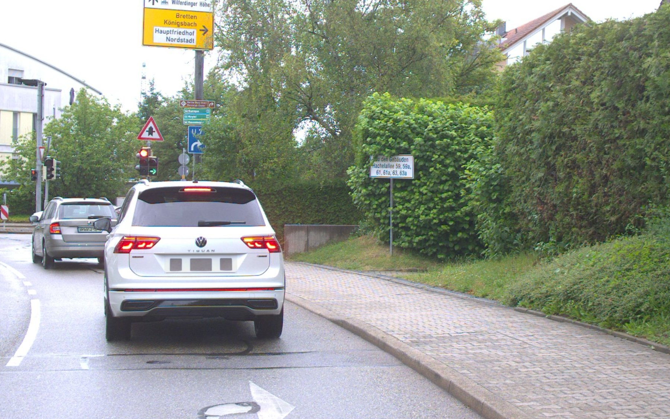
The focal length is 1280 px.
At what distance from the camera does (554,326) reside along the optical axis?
13676 mm

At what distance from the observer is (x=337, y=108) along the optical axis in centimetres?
3409

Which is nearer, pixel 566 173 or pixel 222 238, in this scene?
pixel 222 238

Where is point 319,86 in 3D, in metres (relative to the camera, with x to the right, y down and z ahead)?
(-0.38, -3.01, 31.59)

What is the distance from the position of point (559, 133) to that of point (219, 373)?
8230mm

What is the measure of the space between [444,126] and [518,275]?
6156mm

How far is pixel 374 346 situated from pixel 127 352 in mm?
2468

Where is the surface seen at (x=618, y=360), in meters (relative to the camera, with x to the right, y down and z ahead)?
(2.43, 1.28, 11.00)

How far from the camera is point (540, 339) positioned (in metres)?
12.6

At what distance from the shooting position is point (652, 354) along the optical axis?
11.3 metres

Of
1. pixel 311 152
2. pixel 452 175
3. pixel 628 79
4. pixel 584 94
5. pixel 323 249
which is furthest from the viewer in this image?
pixel 311 152

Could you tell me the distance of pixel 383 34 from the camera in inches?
1221

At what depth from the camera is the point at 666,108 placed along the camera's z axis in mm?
14698

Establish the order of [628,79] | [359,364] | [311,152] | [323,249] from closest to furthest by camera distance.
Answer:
[359,364] < [628,79] < [323,249] < [311,152]

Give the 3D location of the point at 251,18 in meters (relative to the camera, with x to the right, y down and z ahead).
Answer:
(-2.09, -4.76, 32.17)

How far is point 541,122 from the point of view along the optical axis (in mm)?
18803

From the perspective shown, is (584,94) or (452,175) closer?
(584,94)

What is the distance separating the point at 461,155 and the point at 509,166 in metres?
3.41

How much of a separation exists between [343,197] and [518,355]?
21606 mm

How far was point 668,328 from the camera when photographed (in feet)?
39.4

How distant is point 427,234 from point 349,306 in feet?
23.4

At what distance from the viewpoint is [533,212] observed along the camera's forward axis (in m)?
19.5

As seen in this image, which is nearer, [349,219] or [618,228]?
[618,228]
